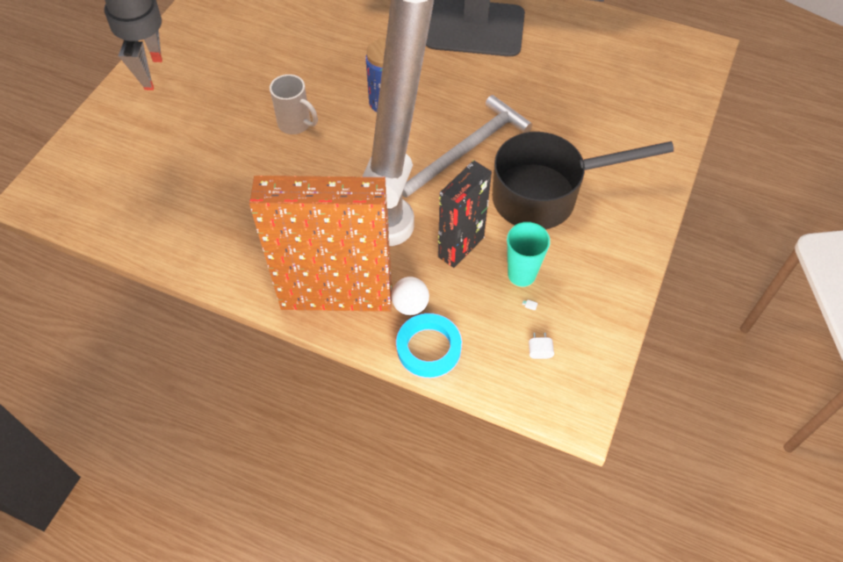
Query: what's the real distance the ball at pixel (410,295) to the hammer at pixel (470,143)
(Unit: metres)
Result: Approximately 0.40 m
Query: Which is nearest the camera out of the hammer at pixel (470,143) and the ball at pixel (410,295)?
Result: The ball
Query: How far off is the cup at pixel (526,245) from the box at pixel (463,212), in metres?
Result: Approximately 0.16 m
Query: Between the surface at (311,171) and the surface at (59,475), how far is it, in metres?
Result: Approximately 1.13 m
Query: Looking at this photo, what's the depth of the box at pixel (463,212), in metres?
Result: Approximately 1.38 m
